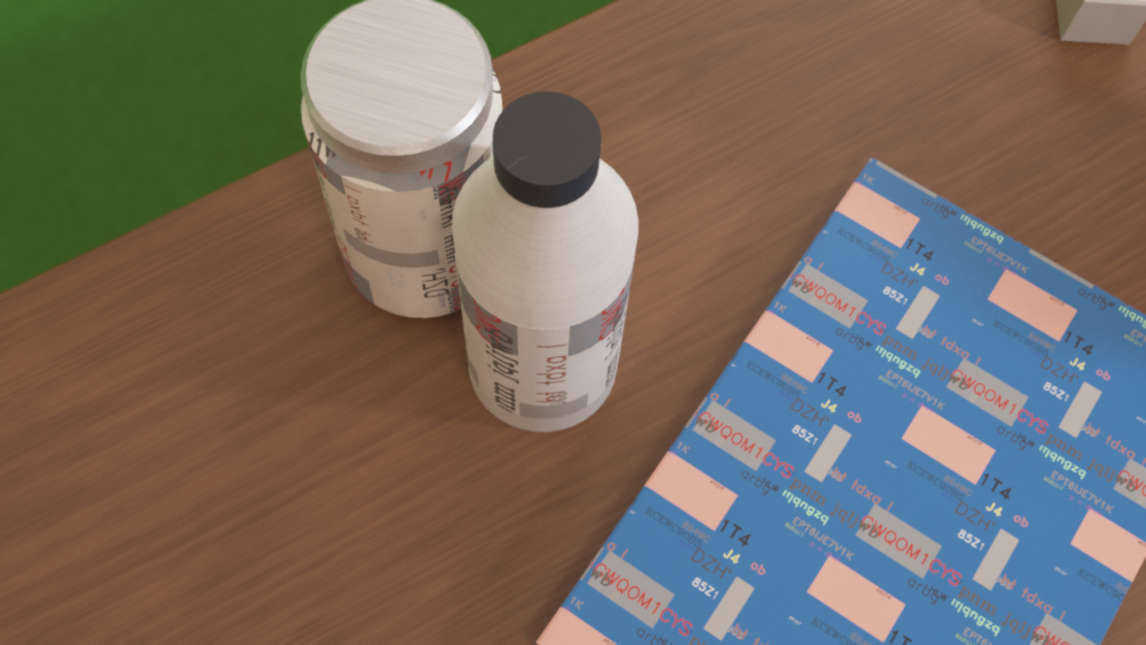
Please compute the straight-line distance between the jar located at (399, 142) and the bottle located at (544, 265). 2.5 in
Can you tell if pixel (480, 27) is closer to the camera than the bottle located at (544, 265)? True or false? false
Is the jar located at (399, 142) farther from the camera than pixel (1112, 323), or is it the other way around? pixel (1112, 323)
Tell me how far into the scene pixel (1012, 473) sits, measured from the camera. 18.9 in
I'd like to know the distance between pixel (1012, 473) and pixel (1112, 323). 2.9 in
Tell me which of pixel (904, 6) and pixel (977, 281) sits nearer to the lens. pixel (977, 281)
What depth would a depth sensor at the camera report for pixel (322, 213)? 21.3 in
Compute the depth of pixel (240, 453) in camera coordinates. 19.7 in
